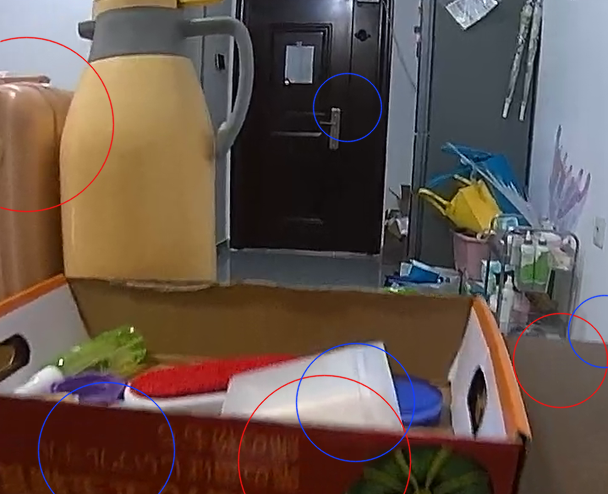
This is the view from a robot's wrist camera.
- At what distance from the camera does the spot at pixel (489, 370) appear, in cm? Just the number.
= 32.2
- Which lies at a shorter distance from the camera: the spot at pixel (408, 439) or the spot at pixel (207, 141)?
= spot at pixel (408, 439)
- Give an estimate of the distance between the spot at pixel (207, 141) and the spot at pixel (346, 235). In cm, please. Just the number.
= 417.2
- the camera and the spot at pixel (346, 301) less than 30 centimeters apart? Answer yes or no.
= No
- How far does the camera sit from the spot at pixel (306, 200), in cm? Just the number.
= 470.8
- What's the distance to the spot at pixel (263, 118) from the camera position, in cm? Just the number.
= 469.8
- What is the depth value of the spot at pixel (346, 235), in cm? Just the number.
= 468.6
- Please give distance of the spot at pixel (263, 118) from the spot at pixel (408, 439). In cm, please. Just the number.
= 460.8
